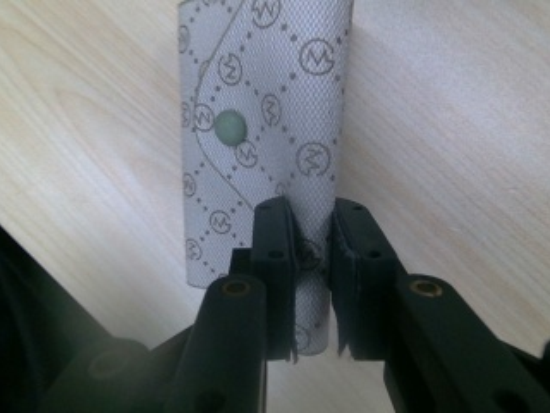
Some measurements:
the spot at (296, 365) vs the spot at (421, 47) farther: the spot at (296, 365)
deeper of the spot at (514, 229) and the spot at (86, 265): the spot at (86, 265)
depth of the spot at (538, 350): 134 mm
estimated depth of the spot at (519, 181): 124 mm
the spot at (463, 124) distance from lens: 124 mm
the spot at (86, 265)–the spot at (514, 229) distance: 172 mm
